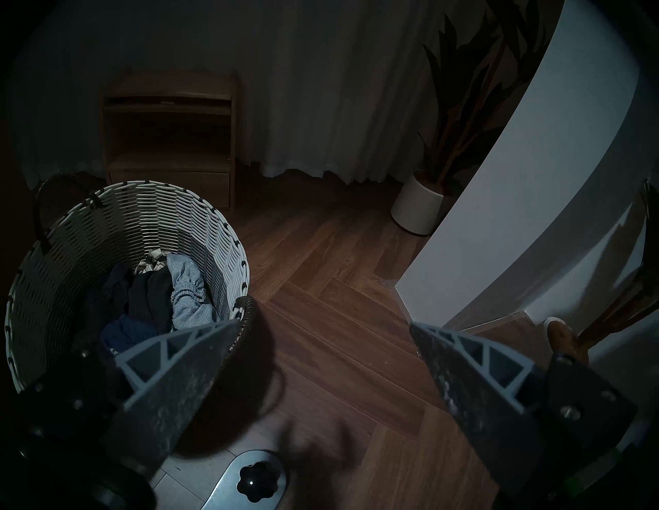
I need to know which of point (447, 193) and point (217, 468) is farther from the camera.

point (447, 193)

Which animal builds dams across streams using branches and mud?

The beaver

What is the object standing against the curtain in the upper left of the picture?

It is a small wooden cabinet with an open shelf.

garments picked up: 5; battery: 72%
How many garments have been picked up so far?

5 garments

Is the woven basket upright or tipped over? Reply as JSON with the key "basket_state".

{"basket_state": "upright"}

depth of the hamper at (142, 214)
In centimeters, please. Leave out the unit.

43.5

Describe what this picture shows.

A gripper's two jaws reach into a dimly lit room with a woven basket of clothes, a small wooden cabinet, pale curtains and potted plants on a wood-patterned floor.

